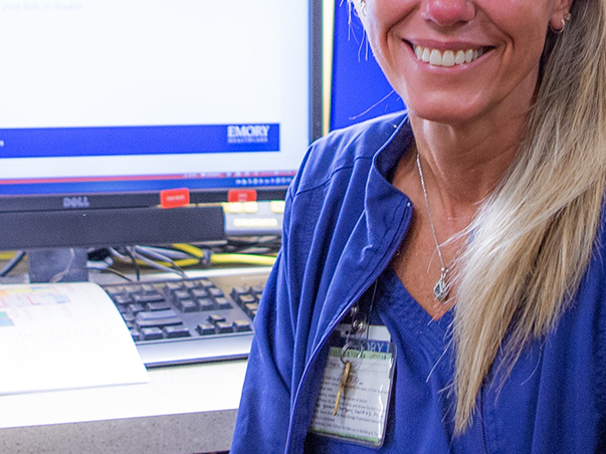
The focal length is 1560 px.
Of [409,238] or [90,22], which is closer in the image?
[409,238]

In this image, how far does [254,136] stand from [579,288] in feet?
3.05

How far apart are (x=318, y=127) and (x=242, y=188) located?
0.12 meters

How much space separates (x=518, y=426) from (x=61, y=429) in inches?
22.1

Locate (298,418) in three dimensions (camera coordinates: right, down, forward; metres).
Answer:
(0.00, 0.15, 1.26)

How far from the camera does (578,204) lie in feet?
3.89

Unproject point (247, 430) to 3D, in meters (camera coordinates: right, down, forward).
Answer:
(-0.04, 0.17, 1.34)

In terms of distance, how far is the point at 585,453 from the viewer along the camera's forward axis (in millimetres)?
1139

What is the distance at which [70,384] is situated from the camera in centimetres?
168

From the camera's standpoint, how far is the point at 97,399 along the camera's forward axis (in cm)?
164

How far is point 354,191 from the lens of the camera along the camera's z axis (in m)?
1.36

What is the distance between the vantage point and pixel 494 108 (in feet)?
4.17

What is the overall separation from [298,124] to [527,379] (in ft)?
3.01

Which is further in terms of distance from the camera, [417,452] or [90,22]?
[90,22]

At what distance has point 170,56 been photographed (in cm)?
200

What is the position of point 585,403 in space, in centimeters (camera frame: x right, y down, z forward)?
(21, 13, 114)

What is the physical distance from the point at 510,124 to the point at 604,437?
29 centimetres

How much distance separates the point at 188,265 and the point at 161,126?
230 millimetres

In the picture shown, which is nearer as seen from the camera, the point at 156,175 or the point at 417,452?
the point at 417,452

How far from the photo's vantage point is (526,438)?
1165 millimetres

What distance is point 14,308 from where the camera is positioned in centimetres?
188
